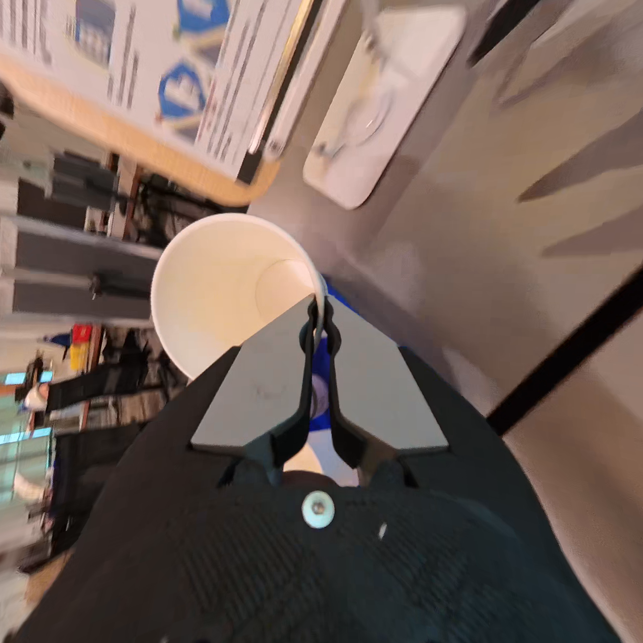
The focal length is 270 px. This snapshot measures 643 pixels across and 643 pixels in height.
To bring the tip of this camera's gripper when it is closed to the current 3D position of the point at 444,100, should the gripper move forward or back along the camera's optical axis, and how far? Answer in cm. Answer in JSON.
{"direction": "forward", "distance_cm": 15.0}

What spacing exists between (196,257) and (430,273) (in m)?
0.25

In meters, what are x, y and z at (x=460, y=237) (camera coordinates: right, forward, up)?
(0.147, 0.284, 0.088)

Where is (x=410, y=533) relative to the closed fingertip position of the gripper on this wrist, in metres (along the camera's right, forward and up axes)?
(0.016, -0.106, -0.051)

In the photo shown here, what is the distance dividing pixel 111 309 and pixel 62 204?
2.17m

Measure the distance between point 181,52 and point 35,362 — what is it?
17.537ft

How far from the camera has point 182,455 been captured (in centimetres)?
6.2

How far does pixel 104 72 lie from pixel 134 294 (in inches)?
21.81

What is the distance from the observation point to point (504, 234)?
256mm

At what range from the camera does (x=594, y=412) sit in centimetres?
20.9

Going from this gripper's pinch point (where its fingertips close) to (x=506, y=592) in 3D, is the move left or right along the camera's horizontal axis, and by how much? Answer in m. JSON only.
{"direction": "right", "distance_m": 0.028}

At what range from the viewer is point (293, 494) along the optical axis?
0.05 meters

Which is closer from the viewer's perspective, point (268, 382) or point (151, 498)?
point (151, 498)

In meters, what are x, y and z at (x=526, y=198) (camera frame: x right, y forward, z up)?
(0.186, 0.246, 0.112)

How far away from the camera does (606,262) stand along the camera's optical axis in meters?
0.21

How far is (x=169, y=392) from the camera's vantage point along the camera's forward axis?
316.3 centimetres

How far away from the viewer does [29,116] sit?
4.54 metres

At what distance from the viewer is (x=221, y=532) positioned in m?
0.05

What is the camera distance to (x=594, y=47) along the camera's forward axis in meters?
0.22

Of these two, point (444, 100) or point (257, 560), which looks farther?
point (444, 100)

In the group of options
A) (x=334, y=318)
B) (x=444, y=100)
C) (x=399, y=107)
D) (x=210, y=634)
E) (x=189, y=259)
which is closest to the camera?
(x=210, y=634)

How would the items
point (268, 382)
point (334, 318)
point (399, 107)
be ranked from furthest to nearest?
point (399, 107), point (334, 318), point (268, 382)

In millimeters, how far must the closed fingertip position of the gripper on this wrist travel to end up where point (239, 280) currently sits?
53

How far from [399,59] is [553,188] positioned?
26.3 centimetres

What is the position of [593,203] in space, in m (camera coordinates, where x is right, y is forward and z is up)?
(0.217, 0.215, 0.094)

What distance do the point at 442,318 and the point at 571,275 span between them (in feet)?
0.36

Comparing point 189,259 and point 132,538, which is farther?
point 189,259
